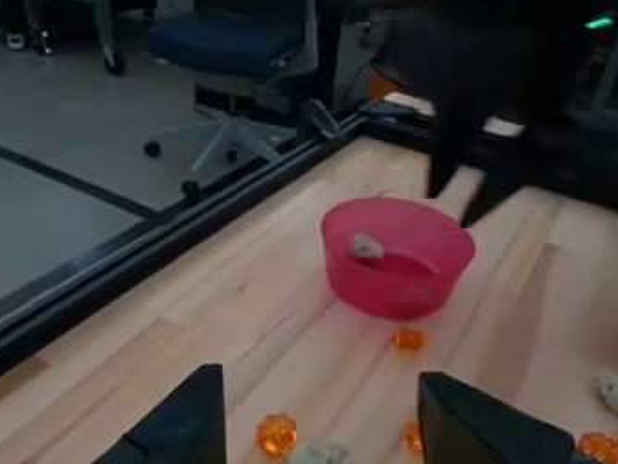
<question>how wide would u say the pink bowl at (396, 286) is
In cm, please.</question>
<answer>about 11.5 centimetres</answer>
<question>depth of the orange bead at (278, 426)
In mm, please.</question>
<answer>about 338 millimetres</answer>
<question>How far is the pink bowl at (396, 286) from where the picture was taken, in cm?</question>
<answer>about 42.2 centimetres</answer>
